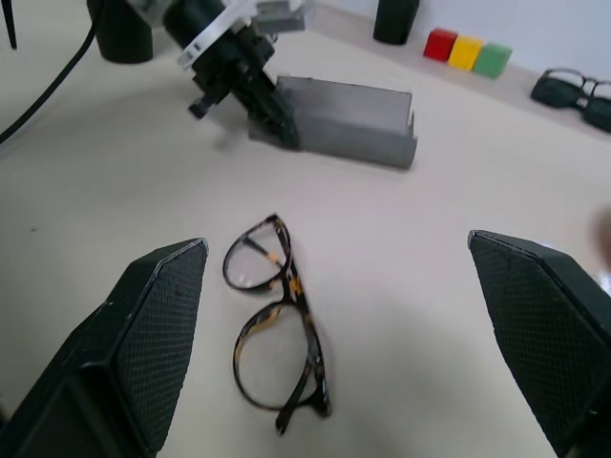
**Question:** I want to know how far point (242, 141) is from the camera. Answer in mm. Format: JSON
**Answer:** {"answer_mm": 353}

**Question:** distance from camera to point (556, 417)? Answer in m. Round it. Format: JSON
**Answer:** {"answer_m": 0.07}

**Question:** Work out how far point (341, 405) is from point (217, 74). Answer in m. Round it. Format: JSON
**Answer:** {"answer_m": 0.25}

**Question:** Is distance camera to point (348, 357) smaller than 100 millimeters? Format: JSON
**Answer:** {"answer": false}

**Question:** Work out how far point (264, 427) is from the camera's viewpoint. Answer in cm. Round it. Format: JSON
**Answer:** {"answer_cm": 17}

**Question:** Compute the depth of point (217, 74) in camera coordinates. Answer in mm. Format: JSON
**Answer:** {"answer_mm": 298}

